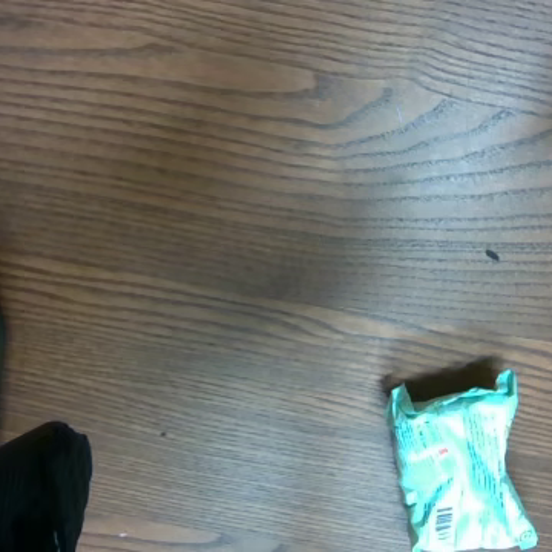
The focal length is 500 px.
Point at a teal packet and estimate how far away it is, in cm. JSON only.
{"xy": [466, 515], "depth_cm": 28.4}
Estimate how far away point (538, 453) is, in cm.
30.3
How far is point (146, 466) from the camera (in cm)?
30.8
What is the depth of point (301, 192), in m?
0.266
